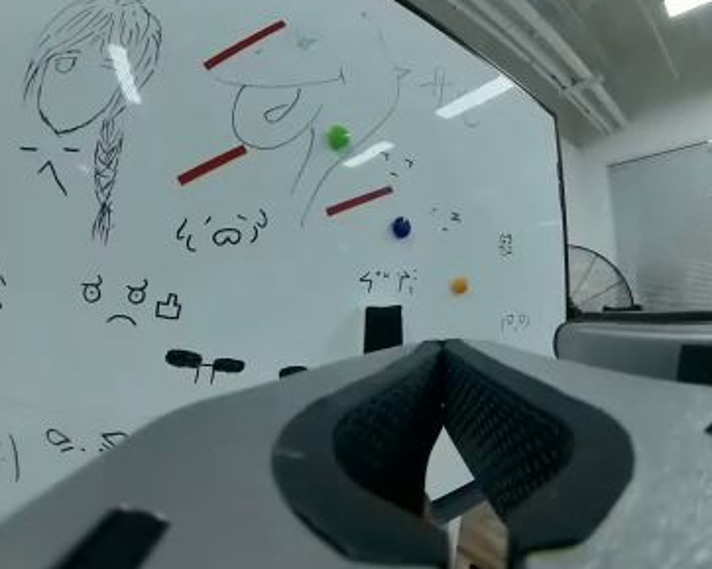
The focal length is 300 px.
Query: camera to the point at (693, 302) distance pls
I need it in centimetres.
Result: ~165.4 cm
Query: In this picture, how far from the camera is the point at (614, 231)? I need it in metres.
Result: ~2.159 m
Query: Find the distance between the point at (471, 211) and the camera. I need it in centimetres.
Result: ~48.3 cm
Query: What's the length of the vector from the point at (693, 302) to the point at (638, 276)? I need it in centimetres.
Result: ~58.3 cm
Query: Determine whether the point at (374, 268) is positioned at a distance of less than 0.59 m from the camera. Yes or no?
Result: yes
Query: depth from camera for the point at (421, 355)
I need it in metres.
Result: ~0.109 m
